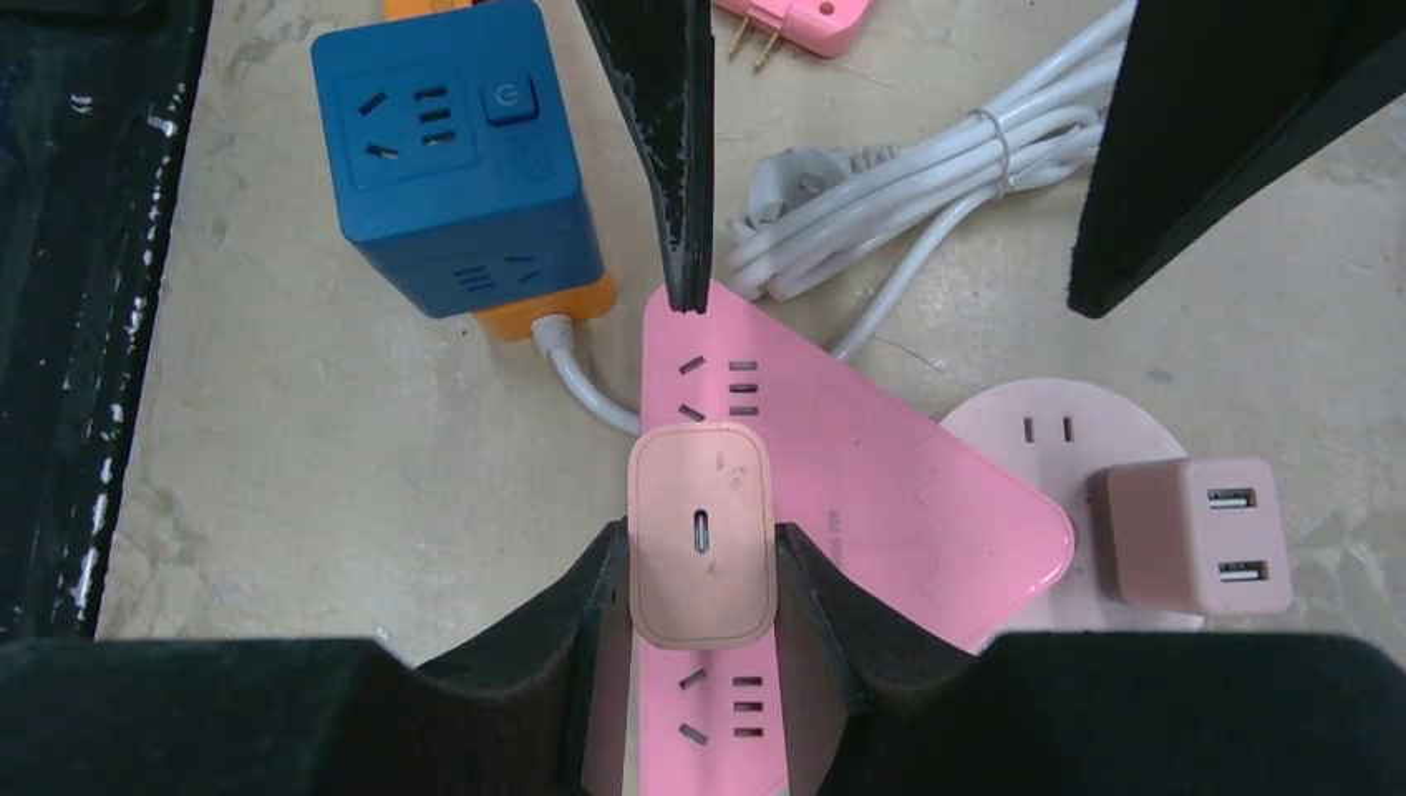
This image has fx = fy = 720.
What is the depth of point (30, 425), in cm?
24.8
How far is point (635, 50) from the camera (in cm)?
9.8
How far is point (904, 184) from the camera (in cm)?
22.9
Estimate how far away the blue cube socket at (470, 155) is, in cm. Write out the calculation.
Actual size: about 5.8 cm
Edges: (333, 189), (568, 132)
Size in the image = sqrt((568 - 333)^2 + (189 - 132)^2) = 242 px
Distance = focal length * actual size / size in the image = 720 * 5.8 / 242 = 17.3 cm
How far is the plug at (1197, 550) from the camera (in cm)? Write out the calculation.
Actual size: about 3.9 cm
Edges: (1186, 457), (1205, 614)
Size in the image = sqrt((1205 - 1186)^2 + (614 - 457)^2) = 158 px
Distance = focal length * actual size / size in the image = 720 * 3.9 / 158 = 17.8 cm
